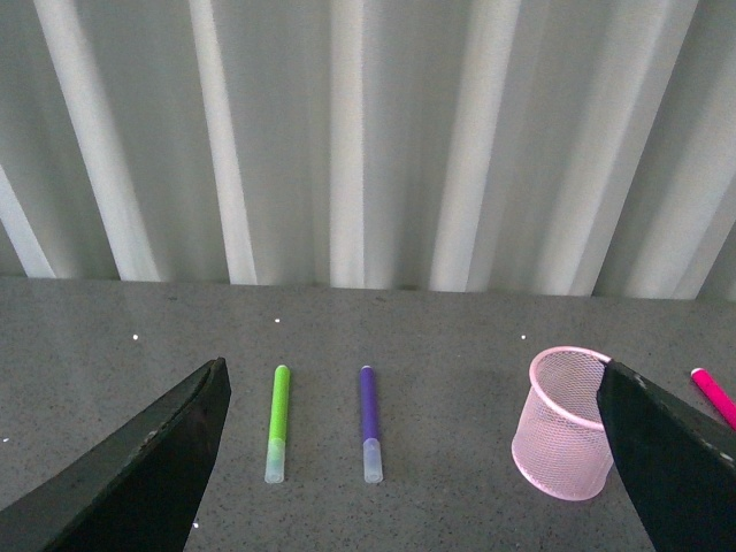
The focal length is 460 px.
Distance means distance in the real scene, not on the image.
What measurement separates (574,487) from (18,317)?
65.6cm

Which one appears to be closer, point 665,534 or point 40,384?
point 665,534

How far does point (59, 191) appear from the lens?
0.62m

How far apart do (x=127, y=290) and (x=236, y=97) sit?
1.039 feet

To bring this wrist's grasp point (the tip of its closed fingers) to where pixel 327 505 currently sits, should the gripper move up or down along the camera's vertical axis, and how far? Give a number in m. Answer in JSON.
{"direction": "down", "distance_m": 0.160}

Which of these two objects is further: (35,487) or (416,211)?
(416,211)

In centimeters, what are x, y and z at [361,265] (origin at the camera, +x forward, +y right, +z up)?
(63.5, -0.9, 2.4)

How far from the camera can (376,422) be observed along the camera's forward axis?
0.44 meters

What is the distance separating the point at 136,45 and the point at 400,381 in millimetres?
478

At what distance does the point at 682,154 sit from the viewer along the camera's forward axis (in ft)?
1.91

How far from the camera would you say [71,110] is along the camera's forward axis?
1.716 ft

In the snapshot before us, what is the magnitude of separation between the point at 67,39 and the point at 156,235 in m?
0.24

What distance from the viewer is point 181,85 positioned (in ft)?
1.79

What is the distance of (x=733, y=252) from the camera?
0.66 m

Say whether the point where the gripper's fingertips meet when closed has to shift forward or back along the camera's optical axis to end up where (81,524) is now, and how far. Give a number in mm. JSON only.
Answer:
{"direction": "back", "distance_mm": 45}

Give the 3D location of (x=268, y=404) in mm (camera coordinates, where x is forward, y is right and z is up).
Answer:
(464, -101, -123)

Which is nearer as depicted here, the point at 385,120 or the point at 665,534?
the point at 665,534

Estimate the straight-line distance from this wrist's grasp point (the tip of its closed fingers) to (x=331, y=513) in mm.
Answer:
313

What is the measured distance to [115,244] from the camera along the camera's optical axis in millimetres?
625

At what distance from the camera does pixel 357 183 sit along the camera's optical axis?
57.1 centimetres

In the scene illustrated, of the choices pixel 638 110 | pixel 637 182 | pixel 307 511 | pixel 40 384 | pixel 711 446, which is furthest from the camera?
pixel 637 182

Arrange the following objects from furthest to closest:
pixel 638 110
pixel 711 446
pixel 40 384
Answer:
pixel 638 110, pixel 40 384, pixel 711 446

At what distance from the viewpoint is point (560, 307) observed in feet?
2.12

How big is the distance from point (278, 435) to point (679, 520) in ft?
1.24

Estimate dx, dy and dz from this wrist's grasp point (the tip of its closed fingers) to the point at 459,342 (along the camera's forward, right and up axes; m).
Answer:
(0.464, 0.104, -0.052)

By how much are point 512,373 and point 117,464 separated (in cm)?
50.2

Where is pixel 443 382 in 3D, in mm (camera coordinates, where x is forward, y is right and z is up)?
(502, 82, -109)
